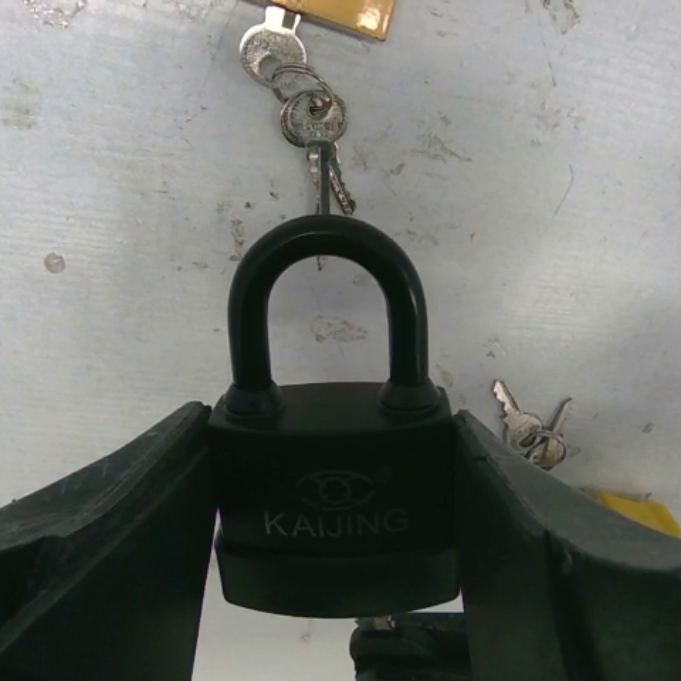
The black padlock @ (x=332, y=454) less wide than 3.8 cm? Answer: No.
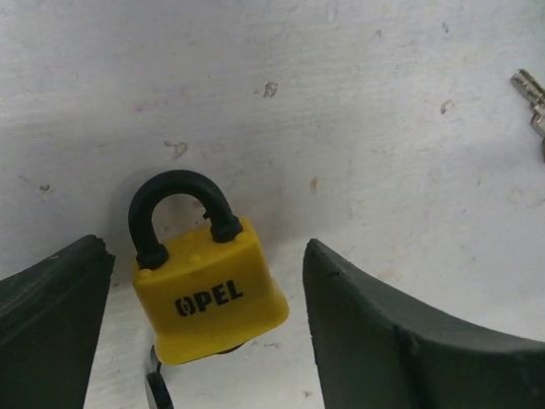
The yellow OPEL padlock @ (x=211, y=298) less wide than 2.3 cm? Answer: No.
